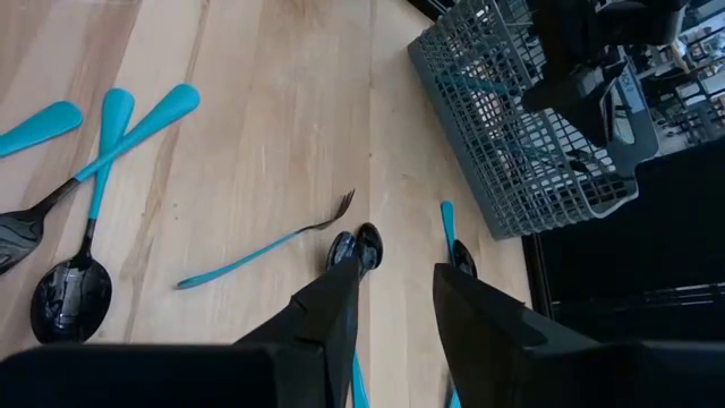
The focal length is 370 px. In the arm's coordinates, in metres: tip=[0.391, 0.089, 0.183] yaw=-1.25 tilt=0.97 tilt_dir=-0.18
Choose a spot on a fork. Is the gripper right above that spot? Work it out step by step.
Fork: pixel (258, 254)
Spot straight below the gripper: (220, 333)
Gap right in the image ≈ 0.019 m
Gap up in the image ≈ 0.060 m
Image right, in the arm's axes = (cos(yaw), sin(yaw)) = (cos(-1.25), sin(-1.25)) = (0.315, -0.949)
Image up, in the arm's axes = (-sin(yaw), cos(yaw)) = (0.949, 0.315)
Move = gap right · image right + gap up · image up = 0.019 · (0.315, -0.949) + 0.060 · (0.949, 0.315) = (0.063, 0.001) m
New position = tip + move = (0.391, 0.089) + (0.063, 0.001) = (0.454, 0.090) m
Length of the move = √(0.063² + 0.001²) = 0.063 m
Lined up (within 0.02 m)? 0.063 ≥ 0.02, so no
